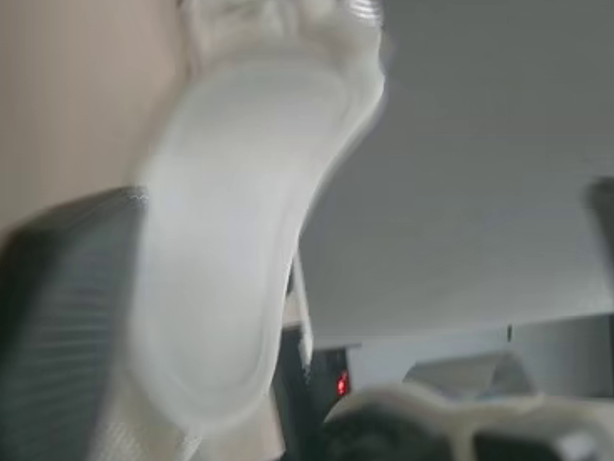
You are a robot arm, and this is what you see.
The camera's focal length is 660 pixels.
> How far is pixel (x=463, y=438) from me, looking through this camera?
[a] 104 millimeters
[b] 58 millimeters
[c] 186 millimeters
c
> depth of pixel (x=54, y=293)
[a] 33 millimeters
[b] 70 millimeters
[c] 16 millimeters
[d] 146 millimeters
b
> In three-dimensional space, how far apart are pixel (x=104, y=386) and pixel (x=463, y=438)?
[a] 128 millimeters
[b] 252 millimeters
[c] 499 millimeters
a
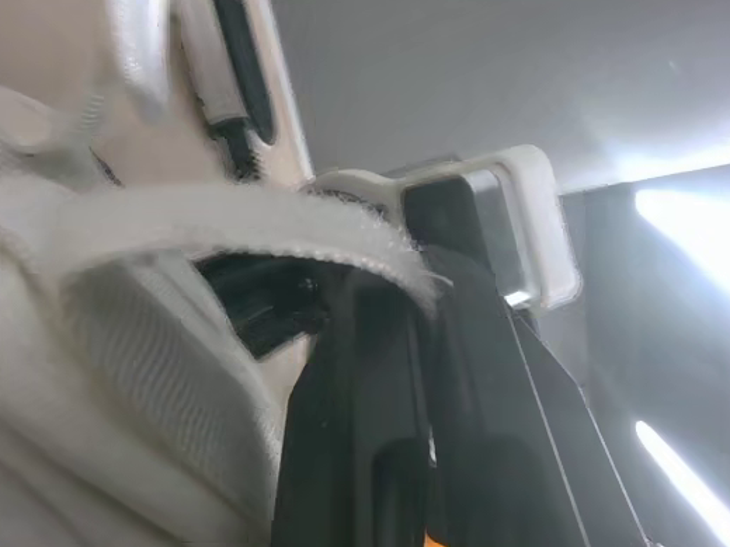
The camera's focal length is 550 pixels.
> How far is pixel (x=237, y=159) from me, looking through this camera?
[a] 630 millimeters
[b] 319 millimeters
b
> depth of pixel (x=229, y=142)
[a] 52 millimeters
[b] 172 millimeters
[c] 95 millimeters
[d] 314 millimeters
d
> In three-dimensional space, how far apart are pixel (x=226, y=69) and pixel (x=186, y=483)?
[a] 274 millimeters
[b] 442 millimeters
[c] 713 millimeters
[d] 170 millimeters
a
